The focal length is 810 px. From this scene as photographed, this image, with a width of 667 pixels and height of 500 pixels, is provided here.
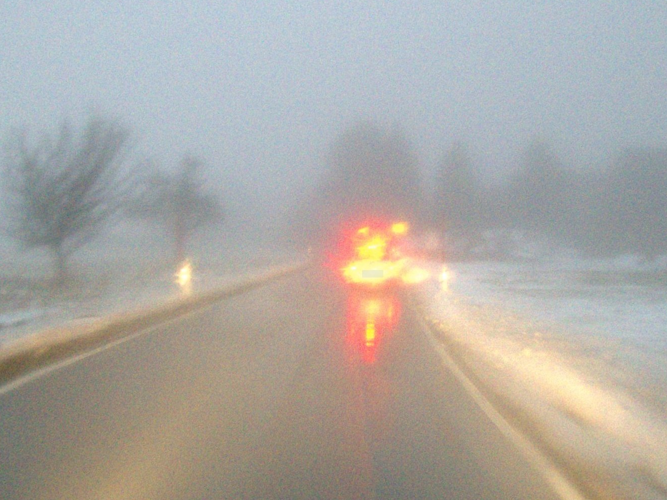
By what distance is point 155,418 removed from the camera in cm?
699

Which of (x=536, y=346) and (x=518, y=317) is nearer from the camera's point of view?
(x=536, y=346)

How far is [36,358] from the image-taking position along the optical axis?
10325mm

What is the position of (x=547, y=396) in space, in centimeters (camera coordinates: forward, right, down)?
(883, 231, 151)

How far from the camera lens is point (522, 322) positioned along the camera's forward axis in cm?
1499

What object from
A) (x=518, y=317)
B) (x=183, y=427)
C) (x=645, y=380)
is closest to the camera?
(x=183, y=427)

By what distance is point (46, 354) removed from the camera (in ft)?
34.5

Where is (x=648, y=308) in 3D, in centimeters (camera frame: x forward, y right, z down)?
(1953, 751, 133)

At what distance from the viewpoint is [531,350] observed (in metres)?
10.9

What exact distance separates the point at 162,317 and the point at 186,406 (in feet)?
29.6

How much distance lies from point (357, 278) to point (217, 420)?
19.6 metres

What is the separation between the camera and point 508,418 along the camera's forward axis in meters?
7.39

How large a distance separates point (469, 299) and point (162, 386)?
12249 mm

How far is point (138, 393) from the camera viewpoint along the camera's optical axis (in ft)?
26.5

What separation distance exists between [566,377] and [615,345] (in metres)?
3.76

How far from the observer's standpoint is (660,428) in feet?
22.3

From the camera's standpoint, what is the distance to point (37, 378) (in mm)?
8932

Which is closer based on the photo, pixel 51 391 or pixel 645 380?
pixel 51 391

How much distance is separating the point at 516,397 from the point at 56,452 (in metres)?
4.95

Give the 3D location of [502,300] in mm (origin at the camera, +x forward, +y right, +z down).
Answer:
(20324, 4198, 1200)

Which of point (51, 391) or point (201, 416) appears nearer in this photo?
point (201, 416)

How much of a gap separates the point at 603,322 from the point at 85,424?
12.4 metres

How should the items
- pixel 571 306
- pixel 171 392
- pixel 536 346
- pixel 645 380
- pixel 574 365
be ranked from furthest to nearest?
pixel 571 306, pixel 536 346, pixel 574 365, pixel 645 380, pixel 171 392
